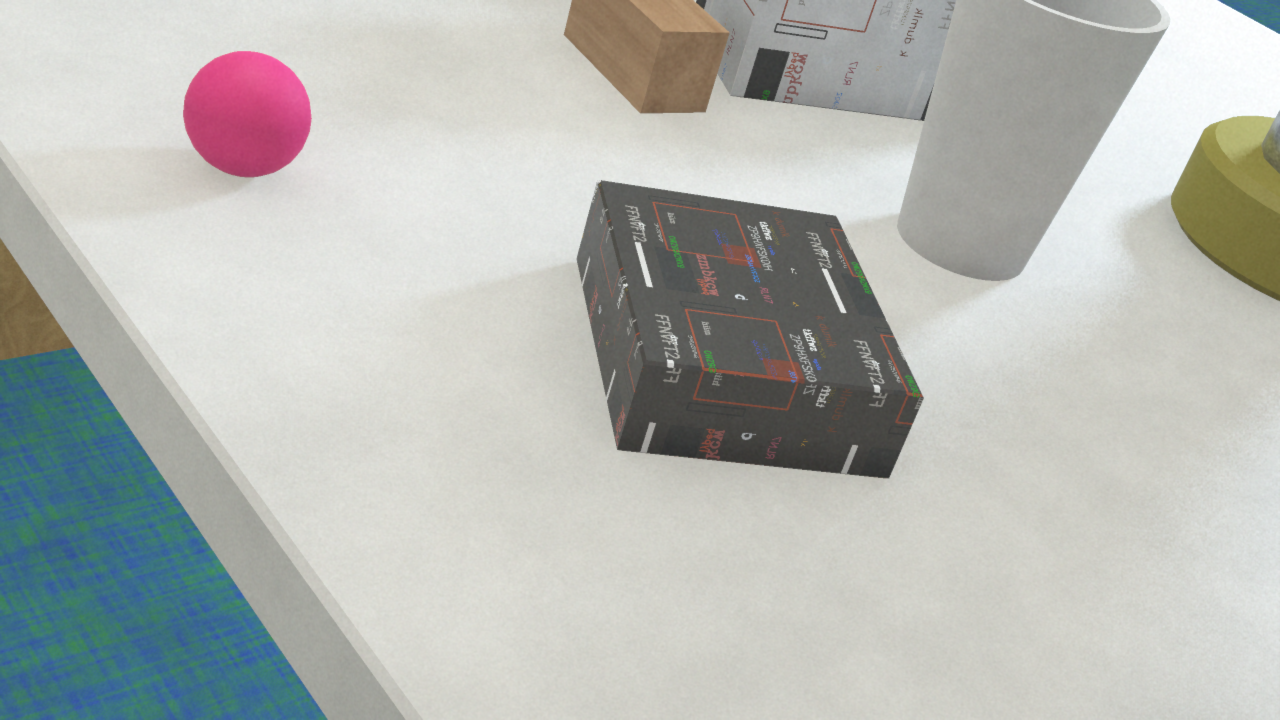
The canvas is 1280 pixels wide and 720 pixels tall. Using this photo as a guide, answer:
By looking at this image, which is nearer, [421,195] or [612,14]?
[421,195]

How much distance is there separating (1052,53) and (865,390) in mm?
143

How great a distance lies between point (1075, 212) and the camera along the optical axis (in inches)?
23.48

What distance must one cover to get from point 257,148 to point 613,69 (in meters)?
0.176

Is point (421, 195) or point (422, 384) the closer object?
point (422, 384)

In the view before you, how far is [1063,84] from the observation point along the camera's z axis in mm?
483

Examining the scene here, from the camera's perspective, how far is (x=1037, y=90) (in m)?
0.485

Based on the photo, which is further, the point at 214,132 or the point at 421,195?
the point at 421,195

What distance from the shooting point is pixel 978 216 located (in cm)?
51.6

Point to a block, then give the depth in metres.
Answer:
(651, 50), 0.561 metres

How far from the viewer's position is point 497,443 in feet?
1.287

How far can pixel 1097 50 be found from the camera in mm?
475

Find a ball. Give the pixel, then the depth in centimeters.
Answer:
(247, 114), 44.2 centimeters

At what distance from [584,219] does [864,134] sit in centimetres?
15.7

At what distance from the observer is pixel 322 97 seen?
520 millimetres

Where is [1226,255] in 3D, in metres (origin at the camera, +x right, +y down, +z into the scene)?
(0.217, -0.039, 0.581)

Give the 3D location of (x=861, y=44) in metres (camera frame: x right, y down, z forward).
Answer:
(0.085, -0.121, 0.604)

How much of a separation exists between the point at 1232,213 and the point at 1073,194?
6.0 centimetres

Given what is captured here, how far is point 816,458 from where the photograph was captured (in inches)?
16.25
